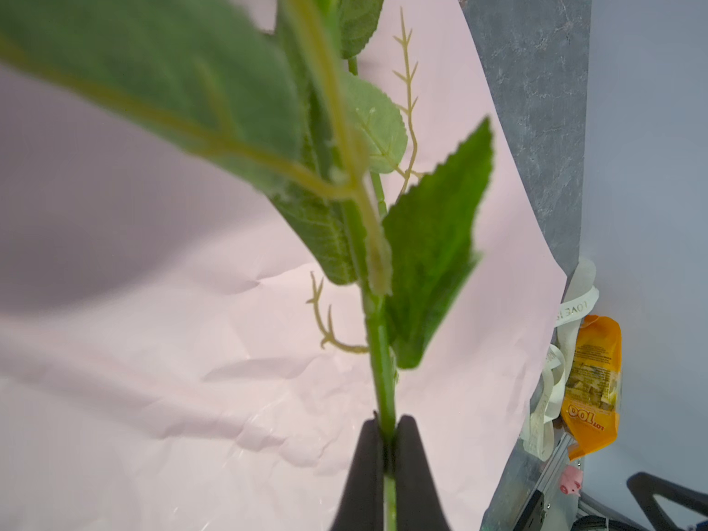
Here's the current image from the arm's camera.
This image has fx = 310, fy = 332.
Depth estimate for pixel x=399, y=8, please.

6.4 inches

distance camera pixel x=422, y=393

9.0 inches

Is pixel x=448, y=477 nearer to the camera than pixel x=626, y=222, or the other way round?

pixel x=448, y=477

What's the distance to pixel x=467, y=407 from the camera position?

10.7 inches

